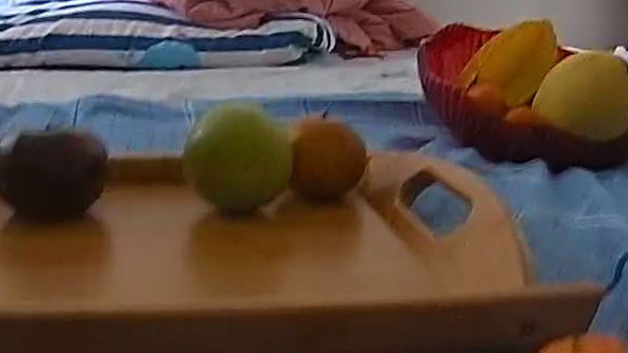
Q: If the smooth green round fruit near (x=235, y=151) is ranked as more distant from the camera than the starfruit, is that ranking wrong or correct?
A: wrong
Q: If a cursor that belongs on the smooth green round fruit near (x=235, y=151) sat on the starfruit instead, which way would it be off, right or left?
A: right
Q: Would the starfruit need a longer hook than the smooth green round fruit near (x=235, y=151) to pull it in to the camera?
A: yes
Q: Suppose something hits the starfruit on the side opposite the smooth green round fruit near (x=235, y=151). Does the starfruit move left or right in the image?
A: left
